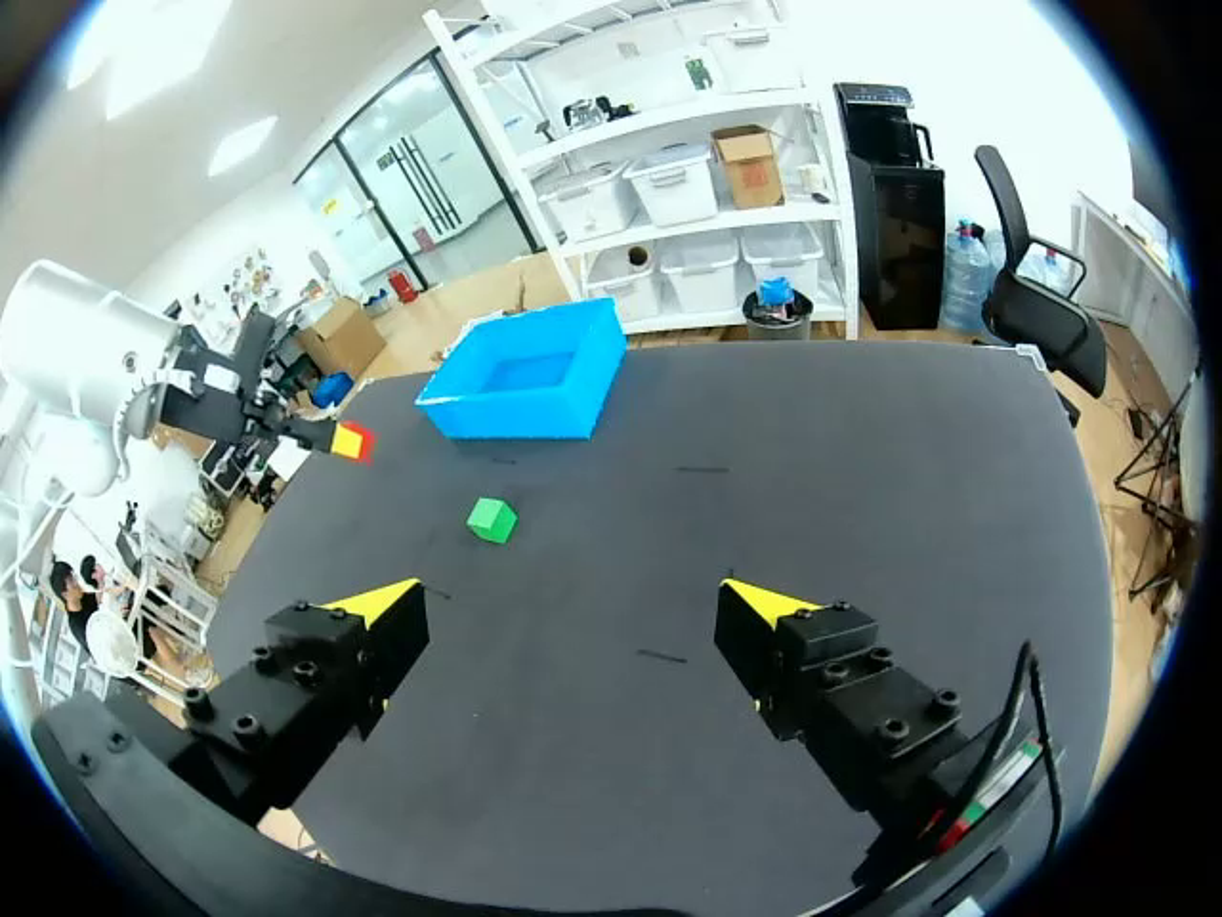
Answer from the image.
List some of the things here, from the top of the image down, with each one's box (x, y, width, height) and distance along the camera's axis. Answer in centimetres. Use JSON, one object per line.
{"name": "brown cardboard box", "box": [712, 126, 71, 82], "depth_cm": 92.9}
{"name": "white plastic storage box", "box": [624, 143, 94, 84], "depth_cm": 107.6}
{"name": "white plastic storage box", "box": [538, 162, 100, 79], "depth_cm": 123.8}
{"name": "white storage shelf", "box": [561, 201, 281, 57], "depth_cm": 111.9}
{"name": "white plastic storage box", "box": [741, 224, 82, 76], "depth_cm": 129.4}
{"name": "white plastic storage box", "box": [659, 231, 82, 82], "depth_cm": 134.5}
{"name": "white plastic storage box", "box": [586, 246, 75, 79], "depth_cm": 153.1}
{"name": "red fire extinguisher", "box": [388, 269, 30, 35], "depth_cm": 382.0}
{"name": "trash can", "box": [743, 290, 70, 50], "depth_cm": 116.6}
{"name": "brown cardboard box", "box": [296, 296, 90, 84], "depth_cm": 299.0}
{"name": "blue plastic bin", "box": [416, 298, 210, 141], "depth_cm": 52.7}
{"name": "green cube", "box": [468, 497, 49, 47], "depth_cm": 35.1}

